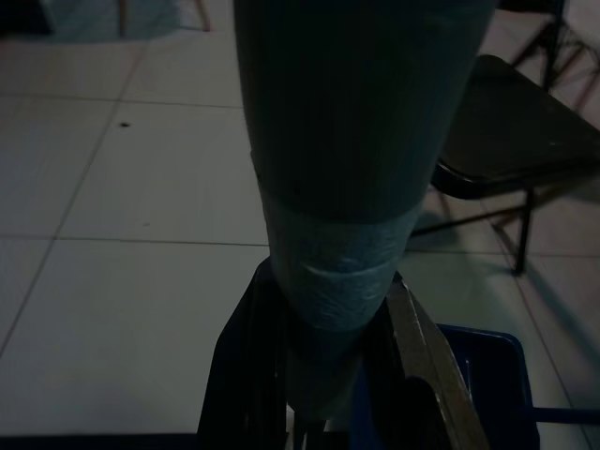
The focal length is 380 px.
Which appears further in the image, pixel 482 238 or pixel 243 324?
pixel 482 238

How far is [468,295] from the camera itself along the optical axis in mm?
855

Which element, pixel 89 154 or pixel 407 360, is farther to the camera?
pixel 89 154

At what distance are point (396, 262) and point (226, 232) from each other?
2.772ft

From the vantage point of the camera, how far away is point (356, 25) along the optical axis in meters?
0.043

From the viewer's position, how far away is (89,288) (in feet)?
2.549

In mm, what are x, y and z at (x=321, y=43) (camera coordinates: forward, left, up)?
(44, -2, 21)

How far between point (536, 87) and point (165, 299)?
2.835ft

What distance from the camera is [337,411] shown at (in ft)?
0.367

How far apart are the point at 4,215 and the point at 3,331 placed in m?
0.284

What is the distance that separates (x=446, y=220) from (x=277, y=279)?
0.991 m

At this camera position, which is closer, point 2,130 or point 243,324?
point 243,324

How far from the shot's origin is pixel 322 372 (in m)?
0.084

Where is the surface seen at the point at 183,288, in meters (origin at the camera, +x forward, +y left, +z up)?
(0.795, 0.250, -0.131)

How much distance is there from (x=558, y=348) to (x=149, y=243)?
91.3 centimetres

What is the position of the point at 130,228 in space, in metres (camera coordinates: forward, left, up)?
(0.866, 0.392, -0.006)

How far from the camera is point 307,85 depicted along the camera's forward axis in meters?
0.048

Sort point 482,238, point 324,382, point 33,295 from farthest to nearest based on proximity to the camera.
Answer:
point 482,238 → point 33,295 → point 324,382

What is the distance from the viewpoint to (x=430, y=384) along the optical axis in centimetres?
6.3

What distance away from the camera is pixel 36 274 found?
0.782 meters

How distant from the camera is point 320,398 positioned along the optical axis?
0.098 metres

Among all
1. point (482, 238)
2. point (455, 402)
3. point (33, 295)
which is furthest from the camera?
point (482, 238)
